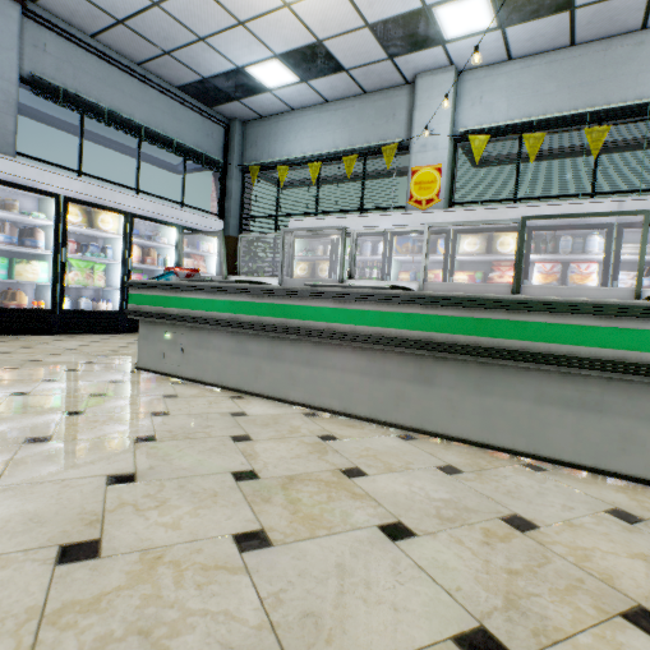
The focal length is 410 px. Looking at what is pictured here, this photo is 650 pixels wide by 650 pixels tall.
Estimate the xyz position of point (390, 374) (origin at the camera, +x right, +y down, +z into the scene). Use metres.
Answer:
(0.39, 0.29, 2.41)

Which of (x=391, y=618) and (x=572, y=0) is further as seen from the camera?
(x=572, y=0)

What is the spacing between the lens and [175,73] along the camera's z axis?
7971 mm

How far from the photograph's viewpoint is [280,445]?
197 centimetres

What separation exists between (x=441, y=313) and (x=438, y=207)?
5594 mm

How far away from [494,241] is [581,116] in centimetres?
247

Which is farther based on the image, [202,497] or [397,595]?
[202,497]

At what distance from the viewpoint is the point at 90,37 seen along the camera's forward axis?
7024 millimetres

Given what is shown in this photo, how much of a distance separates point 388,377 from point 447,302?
576 millimetres

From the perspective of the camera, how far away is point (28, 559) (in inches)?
39.8

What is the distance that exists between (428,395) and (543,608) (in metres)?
1.35

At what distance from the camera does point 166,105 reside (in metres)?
8.38

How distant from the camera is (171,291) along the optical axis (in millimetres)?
3311

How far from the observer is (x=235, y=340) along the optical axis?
305 centimetres

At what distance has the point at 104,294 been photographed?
703 centimetres

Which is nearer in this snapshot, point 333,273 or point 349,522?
point 349,522

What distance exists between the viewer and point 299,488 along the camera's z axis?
59.6 inches

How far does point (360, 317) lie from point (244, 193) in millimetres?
8562

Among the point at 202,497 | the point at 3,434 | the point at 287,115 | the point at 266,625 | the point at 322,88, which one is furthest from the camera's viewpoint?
the point at 287,115

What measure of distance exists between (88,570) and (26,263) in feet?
19.8

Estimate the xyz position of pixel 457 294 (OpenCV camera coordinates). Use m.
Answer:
(0.70, -0.16, 2.14)

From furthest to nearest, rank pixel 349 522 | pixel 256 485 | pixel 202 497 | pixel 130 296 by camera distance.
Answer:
pixel 130 296, pixel 256 485, pixel 202 497, pixel 349 522

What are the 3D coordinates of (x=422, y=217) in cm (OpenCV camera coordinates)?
(153, -169, 643)
